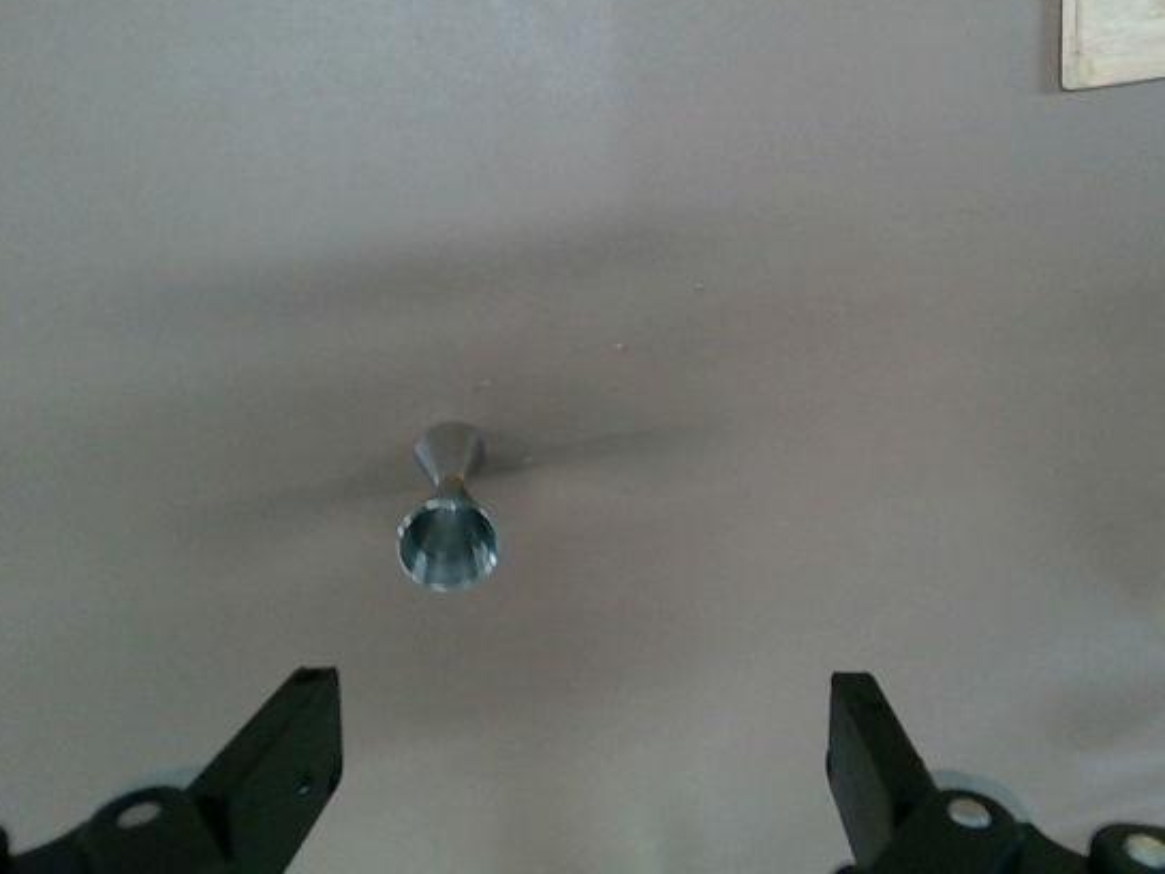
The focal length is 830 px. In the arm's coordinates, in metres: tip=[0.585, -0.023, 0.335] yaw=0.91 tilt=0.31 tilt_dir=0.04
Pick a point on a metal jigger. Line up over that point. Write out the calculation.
Metal jigger: pixel (447, 537)
Spot straight below the gripper: (503, 294)
Error right in the image ≈ -0.039 m
Error up in the image ≈ -0.098 m
Image right, in the arm's axes = (cos(yaw), sin(yaw)) = (cos(0.91), sin(0.91)) = (0.614, 0.790)
Image up, in the arm's axes = (-sin(yaw), cos(yaw)) = (-0.790, 0.614)
Move = error right × image right + error up × image up = -0.039 × (0.614, 0.790) + (-0.098) × (-0.790, 0.614) = (0.053, -0.091) m
Target = tip + move = (0.585, -0.023) + (0.053, -0.091) = (0.638, -0.114) m
Distance to move = √(0.053² + (-0.091)²) = 0.105 m
Lined up before the move (within 0.02 m)? 0.105 ≥ 0.02, so no
